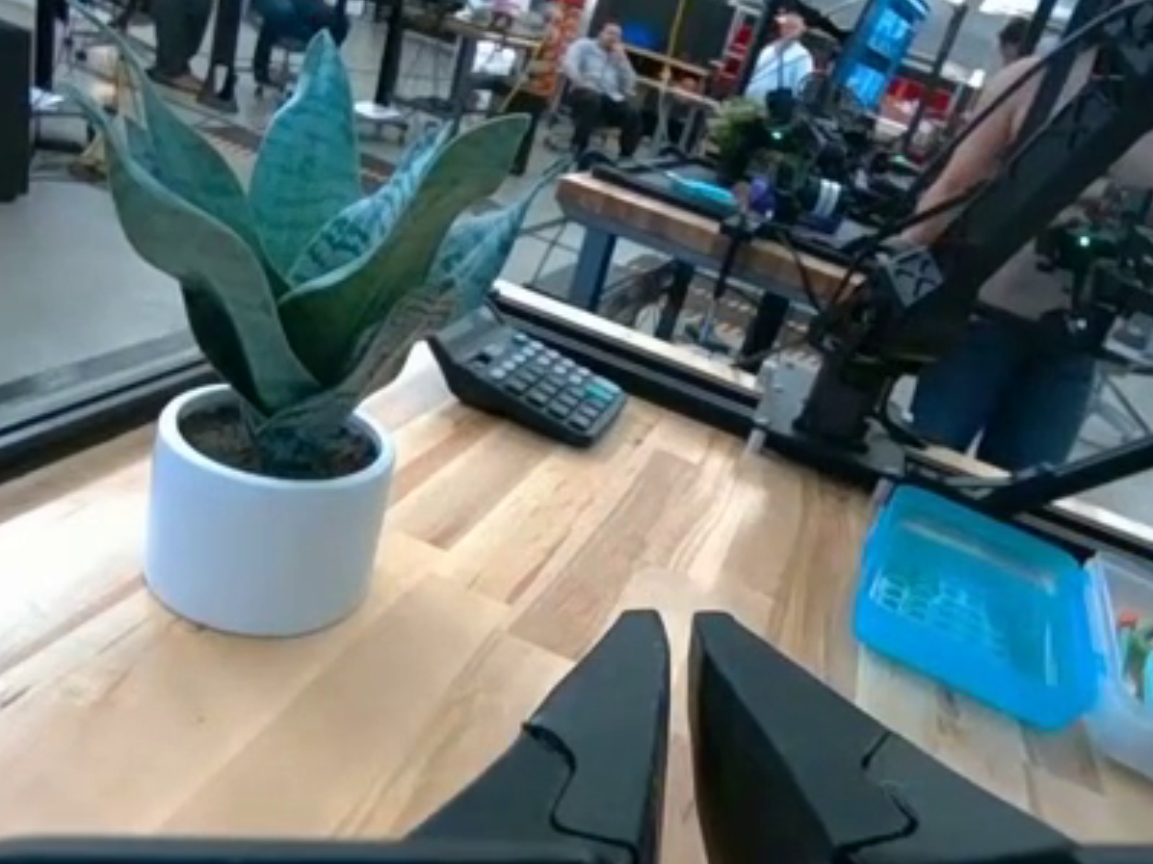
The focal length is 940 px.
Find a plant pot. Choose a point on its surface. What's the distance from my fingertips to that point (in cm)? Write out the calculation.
Where the fingertips would meet: pixel (694, 661), depth ≈ 11.0 cm
Plant pot: pixel (258, 541), depth ≈ 37.3 cm
Forward = object depth − fingertip depth = 37.3 − 11.0 = 26.3 cm
Right of the fingertips ≈ -14.9 cm
Down from the fingertips ≈ -0.2 cm
Distance = √(forward² + right² + down²) = √(26.3² + (-14.9)² + (-0.2)²) = 30.2 cm
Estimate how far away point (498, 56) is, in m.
4.487
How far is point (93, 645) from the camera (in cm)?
36.1
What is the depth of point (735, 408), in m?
0.798
